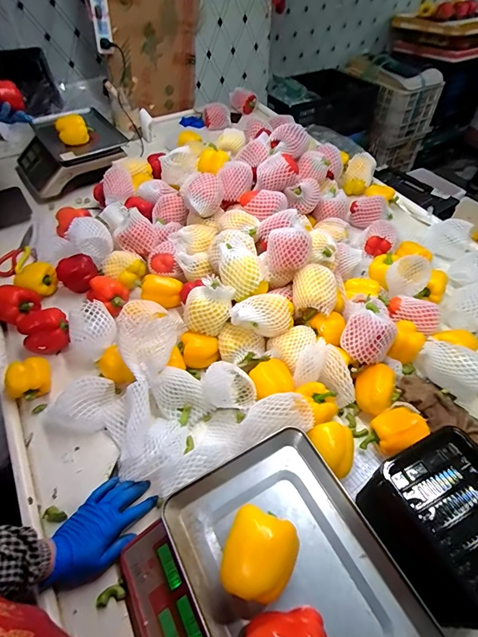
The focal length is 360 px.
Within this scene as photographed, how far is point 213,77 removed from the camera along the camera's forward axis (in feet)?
5.478

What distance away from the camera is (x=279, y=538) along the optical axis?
1.376ft

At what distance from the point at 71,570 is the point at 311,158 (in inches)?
41.58

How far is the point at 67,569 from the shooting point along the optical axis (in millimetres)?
518

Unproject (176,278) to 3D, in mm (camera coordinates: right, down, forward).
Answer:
(-154, -98, 892)

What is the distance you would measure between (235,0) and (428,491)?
1.907 m

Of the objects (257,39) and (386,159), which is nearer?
(257,39)

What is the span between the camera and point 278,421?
0.588 m

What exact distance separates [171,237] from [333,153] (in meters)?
0.568

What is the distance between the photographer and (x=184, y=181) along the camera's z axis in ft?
3.636

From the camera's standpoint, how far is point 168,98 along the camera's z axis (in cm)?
160.7

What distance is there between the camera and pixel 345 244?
96.8cm

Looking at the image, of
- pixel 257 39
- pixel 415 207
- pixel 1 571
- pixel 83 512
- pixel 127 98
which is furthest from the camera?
pixel 257 39

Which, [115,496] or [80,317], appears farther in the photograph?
[80,317]

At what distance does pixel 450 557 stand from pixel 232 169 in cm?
92.5

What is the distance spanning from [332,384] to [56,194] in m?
1.053

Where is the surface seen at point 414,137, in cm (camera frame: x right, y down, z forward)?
(114.9, -118.4, 237.2)

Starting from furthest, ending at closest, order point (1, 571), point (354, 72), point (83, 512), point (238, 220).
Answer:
1. point (354, 72)
2. point (238, 220)
3. point (83, 512)
4. point (1, 571)

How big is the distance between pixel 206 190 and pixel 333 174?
40.7cm

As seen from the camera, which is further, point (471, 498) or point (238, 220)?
point (238, 220)

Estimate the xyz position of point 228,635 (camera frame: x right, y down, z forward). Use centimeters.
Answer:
(-1.2, 37.3, 42.7)

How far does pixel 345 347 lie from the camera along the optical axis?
28.04 inches

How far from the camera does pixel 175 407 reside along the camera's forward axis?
27.40 inches
